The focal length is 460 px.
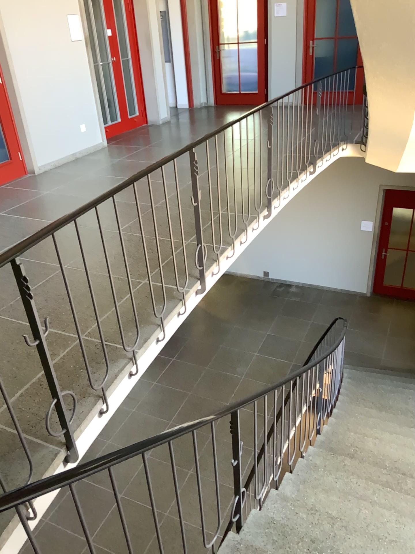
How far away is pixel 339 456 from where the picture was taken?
12.4ft

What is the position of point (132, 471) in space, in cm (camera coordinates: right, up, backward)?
(-27, -73, -167)

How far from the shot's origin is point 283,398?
308cm

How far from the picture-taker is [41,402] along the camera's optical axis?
212cm

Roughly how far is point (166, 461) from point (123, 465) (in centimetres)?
22

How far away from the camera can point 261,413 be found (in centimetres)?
262

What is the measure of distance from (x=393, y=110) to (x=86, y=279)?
294 cm

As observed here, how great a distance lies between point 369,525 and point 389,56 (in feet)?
9.46

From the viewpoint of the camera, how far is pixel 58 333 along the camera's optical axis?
7.98 feet

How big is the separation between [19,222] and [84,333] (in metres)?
2.22

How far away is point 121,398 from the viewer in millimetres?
2396

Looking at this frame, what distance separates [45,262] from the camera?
3229 mm

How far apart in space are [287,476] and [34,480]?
2.10 m

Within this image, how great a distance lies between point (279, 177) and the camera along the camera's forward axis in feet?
14.7

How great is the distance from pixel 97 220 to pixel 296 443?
237cm

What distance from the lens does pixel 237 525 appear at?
2570 millimetres

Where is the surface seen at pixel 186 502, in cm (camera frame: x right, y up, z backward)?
(-9, -98, -194)

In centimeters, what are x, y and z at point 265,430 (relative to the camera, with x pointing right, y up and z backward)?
(35, -95, -274)
